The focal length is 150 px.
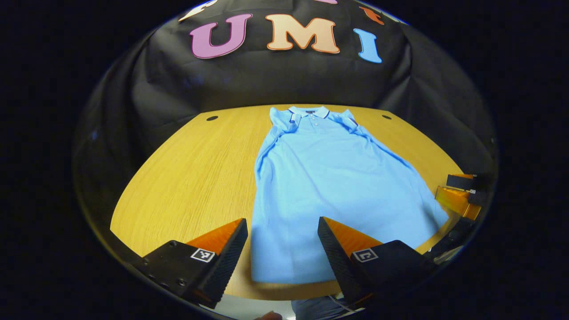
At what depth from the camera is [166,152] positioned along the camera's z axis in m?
0.310

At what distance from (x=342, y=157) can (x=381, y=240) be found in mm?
201

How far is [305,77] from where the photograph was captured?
0.525 meters

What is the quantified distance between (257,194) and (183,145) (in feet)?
1.015

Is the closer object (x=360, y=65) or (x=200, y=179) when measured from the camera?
(x=200, y=179)

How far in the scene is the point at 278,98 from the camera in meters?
0.591

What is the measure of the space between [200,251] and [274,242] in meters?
0.104

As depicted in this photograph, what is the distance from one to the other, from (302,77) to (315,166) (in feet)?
1.677

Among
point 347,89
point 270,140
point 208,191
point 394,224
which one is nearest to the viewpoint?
point 394,224

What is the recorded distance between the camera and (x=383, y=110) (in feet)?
2.140

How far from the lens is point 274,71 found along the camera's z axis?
0.493m

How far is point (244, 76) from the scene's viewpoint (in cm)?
49.3

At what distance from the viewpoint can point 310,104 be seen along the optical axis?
619mm

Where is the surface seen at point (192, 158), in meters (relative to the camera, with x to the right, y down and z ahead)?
(-0.219, -0.012, 0.287)

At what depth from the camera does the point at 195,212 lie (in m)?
0.175

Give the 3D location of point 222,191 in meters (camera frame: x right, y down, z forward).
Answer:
(-0.101, 0.055, 0.213)

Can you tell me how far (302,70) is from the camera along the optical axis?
50.0 centimetres

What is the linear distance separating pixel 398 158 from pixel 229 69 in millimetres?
705

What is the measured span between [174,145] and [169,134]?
1.230 feet

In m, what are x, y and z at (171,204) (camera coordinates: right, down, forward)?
(-0.199, 0.083, 0.180)

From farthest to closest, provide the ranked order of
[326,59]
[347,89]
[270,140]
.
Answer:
1. [347,89]
2. [326,59]
3. [270,140]

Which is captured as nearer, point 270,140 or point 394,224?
point 394,224
